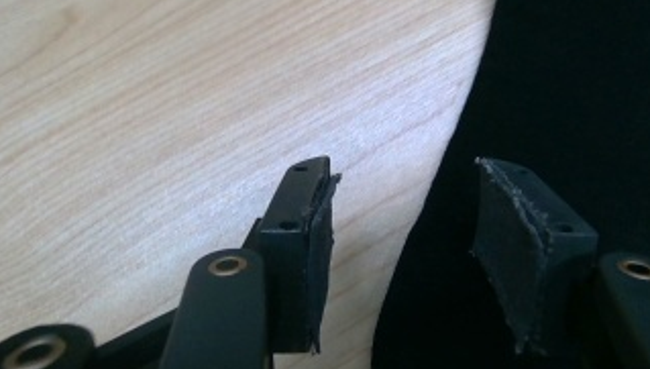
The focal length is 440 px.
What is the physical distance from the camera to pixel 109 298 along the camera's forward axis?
4.85 inches

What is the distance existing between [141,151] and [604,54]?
0.463ft

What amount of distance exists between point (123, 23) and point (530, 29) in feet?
0.435

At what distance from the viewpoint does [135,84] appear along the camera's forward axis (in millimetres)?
144

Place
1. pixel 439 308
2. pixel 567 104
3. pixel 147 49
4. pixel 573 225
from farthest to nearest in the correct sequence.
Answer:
pixel 147 49, pixel 567 104, pixel 439 308, pixel 573 225

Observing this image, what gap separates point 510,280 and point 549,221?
0.016 m

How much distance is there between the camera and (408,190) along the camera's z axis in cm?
12.1

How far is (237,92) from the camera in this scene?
138 mm

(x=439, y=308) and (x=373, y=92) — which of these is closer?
(x=439, y=308)

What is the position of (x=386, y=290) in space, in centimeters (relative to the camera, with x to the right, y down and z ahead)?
(1.6, 2.7, 11.4)

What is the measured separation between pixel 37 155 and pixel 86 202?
24mm

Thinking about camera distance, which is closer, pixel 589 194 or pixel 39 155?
pixel 589 194

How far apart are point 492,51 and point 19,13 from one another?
0.523 ft

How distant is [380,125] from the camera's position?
12.8 centimetres

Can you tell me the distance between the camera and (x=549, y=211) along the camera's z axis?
0.240 feet

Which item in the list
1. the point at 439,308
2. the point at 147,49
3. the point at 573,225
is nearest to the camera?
the point at 573,225

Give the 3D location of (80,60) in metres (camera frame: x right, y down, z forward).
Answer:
(-0.079, -0.041, 0.149)

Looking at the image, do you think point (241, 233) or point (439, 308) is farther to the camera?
point (241, 233)

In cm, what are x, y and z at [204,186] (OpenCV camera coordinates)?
(-3.4, 0.0, 13.0)

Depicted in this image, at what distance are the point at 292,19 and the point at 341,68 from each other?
0.025 meters

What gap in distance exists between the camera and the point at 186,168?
0.132m

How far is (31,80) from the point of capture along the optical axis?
0.489 feet

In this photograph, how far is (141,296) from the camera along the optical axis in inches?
4.81
